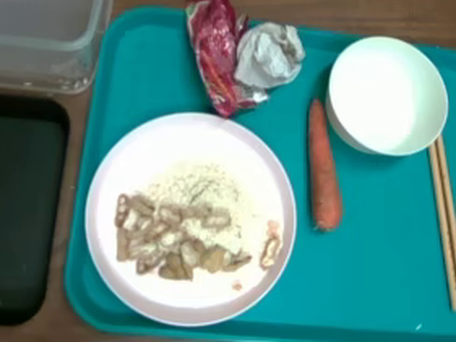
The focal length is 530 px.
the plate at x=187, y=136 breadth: 186 mm
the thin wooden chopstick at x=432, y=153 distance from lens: 541 mm
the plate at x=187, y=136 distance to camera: 492 mm
